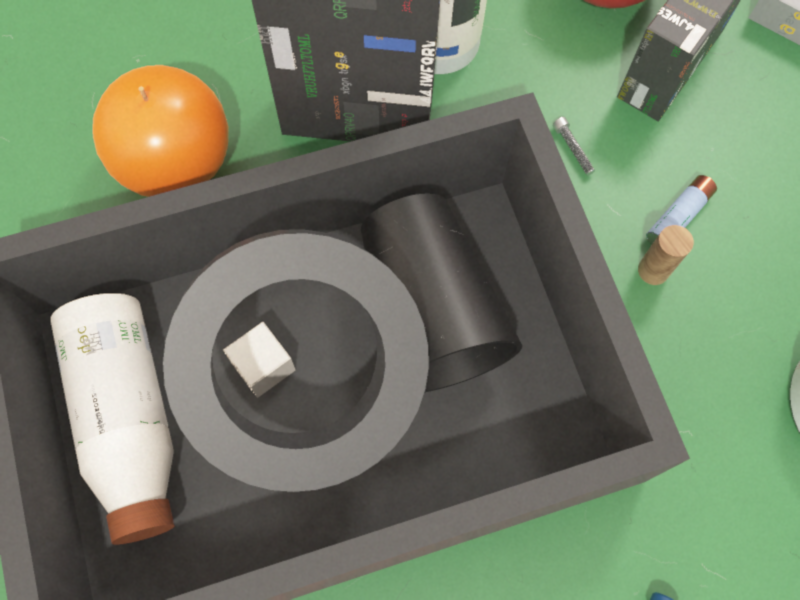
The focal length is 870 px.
Q1. Checking: how far is the bottle seen at (116, 412) from the bolt seen at (573, 144) in m? A rough figure will do. Reply in plain English.
A1. Best guess: 0.30 m.

Q2. Okay, the spot at (603, 351) versus the bolt seen at (573, 144): which one's closer to the camera? Reply in plain English.
A2. The spot at (603, 351), it seems.

Q3. Camera distance of the bottle seen at (116, 412) in m? A rough figure will do. Reply in plain English.
A3. I'd estimate 0.42 m.

Q4. How far into the scene is the spot at (652, 246), counting from the camera in m? A rough figure will do. Reply in plain English.
A4. Somewhere near 0.48 m.

Q5. Estimate the distance between the camera and the battery seen at (685, 206). Measure in m. A rough figure will do. Reply in plain English.
A5. Roughly 0.50 m from the viewpoint.

Q6. i need the depth for the spot at (354, 532)
Measure in m. A rough figure will do. Reply in plain English.
A6. I'd say 0.45 m.

Q7. The spot at (272, 543) is how far from the battery seen at (685, 206) in m? A rough figure will do. Reply in plain English.
A7. Somewhere around 0.30 m.

